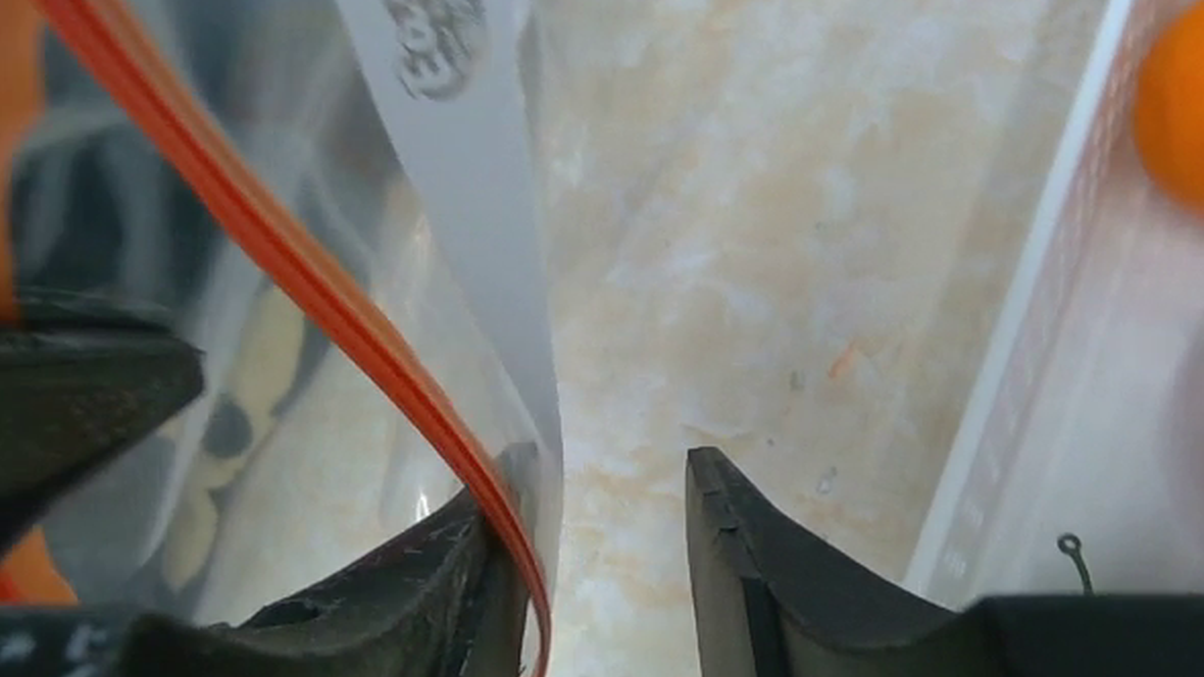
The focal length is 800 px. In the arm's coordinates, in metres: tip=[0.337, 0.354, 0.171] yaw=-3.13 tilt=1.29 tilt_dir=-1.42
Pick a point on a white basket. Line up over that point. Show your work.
White basket: at (1137, 341)
Going straight down, the gripper lands at: (796, 566)
Error right in the picture ≈ 0.116 m
Error up in the picture ≈ 0.063 m
Picture right, in the arm's axes = (cos(yaw), sin(yaw)) = (cos(-3.13), sin(-3.13)) = (-1.000, -0.012)
Picture up, in the arm's axes = (-sin(yaw), cos(yaw)) = (0.012, -1.000)
Move = error right × picture right + error up × picture up = 0.116 × (-1.000, -0.012) + 0.063 × (0.012, -1.000) = (-0.115, -0.064) m
New position = tip + move = (0.337, 0.354) + (-0.115, -0.064) = (0.222, 0.290) m
Distance to move = √((-0.115)² + (-0.064)²) = 0.132 m
Lined up before moving (within 0.02 m)? 0.132 ≥ 0.02, so no
